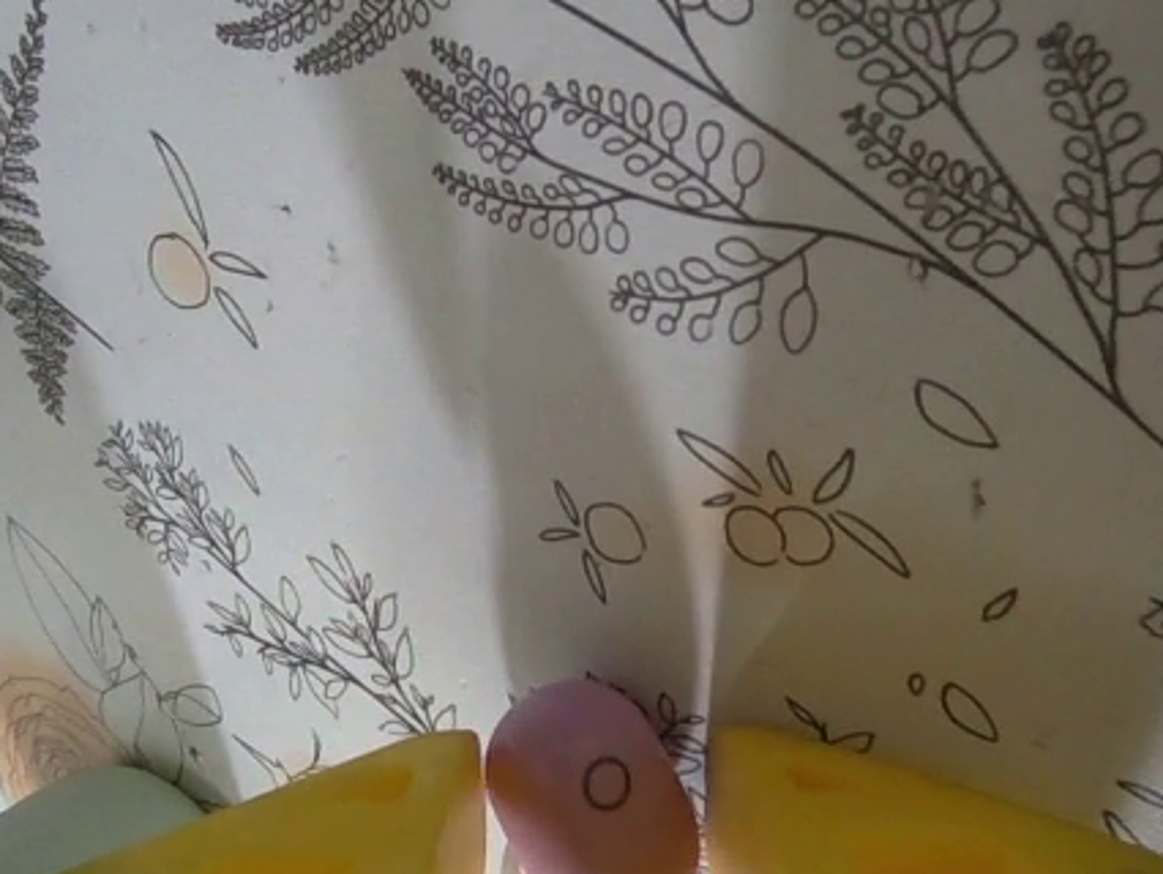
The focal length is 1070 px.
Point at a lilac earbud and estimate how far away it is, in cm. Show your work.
Pixel: (591, 798)
Opposite edges: (509, 843), (678, 774)
Apparent span = sqrt((678 - 509)^2 + (843 - 774)^2) = 183 px
Real span ≈ 1.5 cm
Depth = focal length * real span / apparent span = 1070 * 1.5 / 183 = 8.8 cm
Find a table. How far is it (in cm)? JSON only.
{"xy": [525, 129], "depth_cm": 8.3}
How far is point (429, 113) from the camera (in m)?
0.09
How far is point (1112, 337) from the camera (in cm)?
6.6
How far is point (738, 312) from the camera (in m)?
0.08
